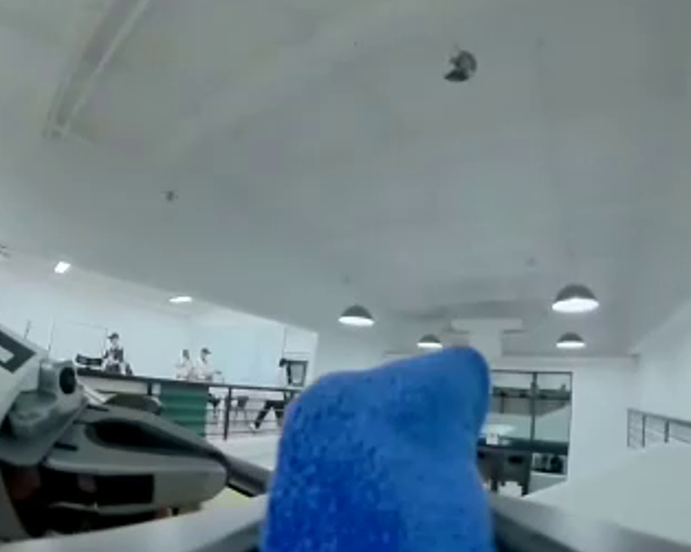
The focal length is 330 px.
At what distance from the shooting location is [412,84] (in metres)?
2.467

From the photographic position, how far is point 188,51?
242.6 cm

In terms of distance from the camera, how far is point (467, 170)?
124.32 inches

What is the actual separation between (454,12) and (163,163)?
3.365 metres

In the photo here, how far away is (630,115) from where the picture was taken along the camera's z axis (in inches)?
82.17

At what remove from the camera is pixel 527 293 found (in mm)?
5030

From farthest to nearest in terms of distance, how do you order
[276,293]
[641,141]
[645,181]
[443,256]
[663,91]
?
[276,293]
[443,256]
[645,181]
[641,141]
[663,91]

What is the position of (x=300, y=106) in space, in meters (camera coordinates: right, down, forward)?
(-0.421, -1.505, 2.855)

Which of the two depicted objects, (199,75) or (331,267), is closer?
(199,75)

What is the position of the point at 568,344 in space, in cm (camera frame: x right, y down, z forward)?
(387.0, 112.4, 488.3)

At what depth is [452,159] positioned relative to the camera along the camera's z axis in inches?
121.64

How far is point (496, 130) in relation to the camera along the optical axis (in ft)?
8.776

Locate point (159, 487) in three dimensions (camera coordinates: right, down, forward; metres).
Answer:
(-0.104, 0.109, 0.148)

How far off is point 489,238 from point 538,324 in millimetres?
2757

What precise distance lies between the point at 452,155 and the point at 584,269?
2800 mm

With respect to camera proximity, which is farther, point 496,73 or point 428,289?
point 428,289

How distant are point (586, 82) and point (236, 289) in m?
4.829

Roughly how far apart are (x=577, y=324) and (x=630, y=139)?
3.941 metres

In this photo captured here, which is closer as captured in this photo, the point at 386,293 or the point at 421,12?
the point at 421,12

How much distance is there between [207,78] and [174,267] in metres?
2.602

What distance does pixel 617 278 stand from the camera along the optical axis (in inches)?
158.26

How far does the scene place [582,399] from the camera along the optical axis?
5.222 metres

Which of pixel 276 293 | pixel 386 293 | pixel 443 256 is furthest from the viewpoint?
pixel 386 293
